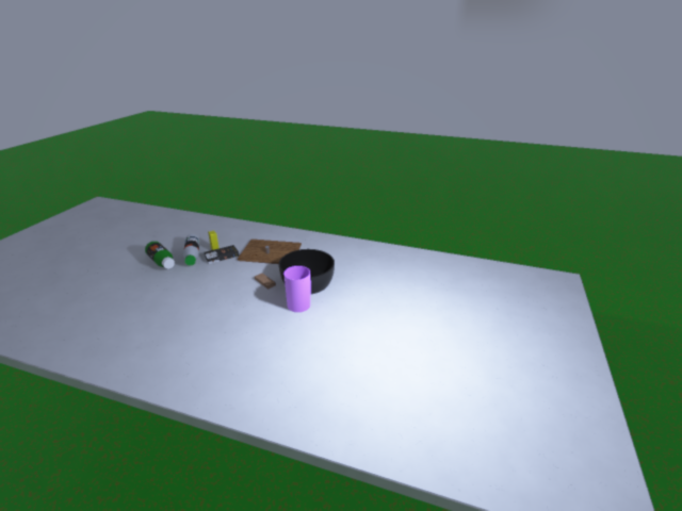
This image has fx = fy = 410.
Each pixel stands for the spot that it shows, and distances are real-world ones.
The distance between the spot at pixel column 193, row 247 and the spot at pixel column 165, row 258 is 8.6 cm.
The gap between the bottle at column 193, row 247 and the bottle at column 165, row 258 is 2.8 cm.
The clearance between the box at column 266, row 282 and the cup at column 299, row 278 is 8.2 cm.
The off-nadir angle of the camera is 59 deg.
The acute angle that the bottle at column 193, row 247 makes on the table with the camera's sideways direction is 75 deg.
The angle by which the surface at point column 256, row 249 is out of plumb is 89 deg.
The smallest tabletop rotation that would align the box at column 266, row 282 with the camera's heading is 44 deg.
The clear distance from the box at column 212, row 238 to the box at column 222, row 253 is 1.3 cm.
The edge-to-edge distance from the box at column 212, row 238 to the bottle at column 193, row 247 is 3.2 cm.
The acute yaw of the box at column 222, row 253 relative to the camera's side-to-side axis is 30 deg.
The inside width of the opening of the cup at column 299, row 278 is 6.1 cm.
